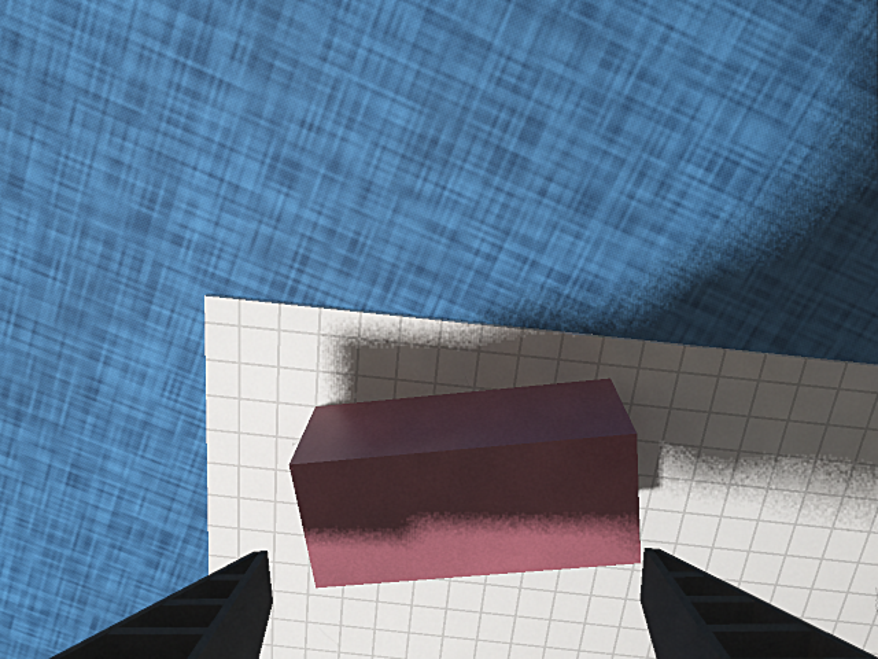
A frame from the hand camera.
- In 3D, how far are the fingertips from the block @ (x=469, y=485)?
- roughly 0.029 m
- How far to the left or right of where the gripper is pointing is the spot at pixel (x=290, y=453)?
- left: 0.049 m
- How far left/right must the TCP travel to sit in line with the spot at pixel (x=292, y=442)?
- left: 0.048 m
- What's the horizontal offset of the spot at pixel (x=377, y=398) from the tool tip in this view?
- left: 0.022 m
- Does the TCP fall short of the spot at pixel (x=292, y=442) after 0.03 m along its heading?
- yes
